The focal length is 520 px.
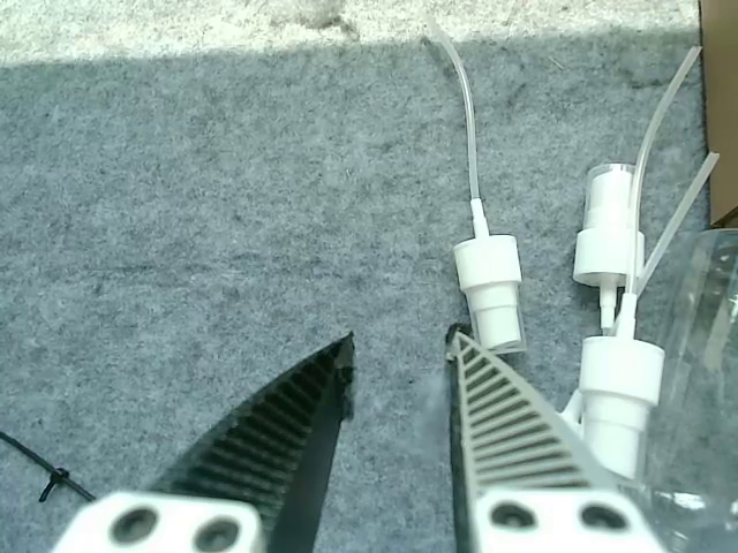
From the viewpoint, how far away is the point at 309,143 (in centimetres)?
22.3

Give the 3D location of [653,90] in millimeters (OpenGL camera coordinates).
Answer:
(112, 73, -205)

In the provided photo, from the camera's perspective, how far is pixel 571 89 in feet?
0.690

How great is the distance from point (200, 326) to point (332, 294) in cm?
5.6

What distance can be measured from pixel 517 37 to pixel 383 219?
0.096 m

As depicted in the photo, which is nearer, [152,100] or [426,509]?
[426,509]

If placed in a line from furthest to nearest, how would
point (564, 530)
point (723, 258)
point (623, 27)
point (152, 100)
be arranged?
1. point (152, 100)
2. point (623, 27)
3. point (723, 258)
4. point (564, 530)

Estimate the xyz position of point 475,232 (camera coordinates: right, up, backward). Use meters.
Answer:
(0.041, 0.017, -0.201)

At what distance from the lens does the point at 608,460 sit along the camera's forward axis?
0.486 feet

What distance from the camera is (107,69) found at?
0.249 metres

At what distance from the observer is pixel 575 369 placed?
7.34 inches

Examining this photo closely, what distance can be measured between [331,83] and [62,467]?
19.4 cm

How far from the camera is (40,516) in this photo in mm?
205

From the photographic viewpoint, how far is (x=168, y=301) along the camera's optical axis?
0.217 metres

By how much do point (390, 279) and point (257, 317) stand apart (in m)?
0.056

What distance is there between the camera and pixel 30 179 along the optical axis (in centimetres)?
24.1

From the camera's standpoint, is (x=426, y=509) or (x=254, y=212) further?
(x=254, y=212)

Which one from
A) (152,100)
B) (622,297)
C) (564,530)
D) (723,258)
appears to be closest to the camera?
(564,530)

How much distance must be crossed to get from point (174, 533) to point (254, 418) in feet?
0.108

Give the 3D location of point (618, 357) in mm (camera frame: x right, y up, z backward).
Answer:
(73, -24, -153)

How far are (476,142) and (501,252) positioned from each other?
0.056 metres

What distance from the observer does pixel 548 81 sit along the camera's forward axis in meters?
0.213

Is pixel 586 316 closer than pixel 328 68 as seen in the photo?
Yes
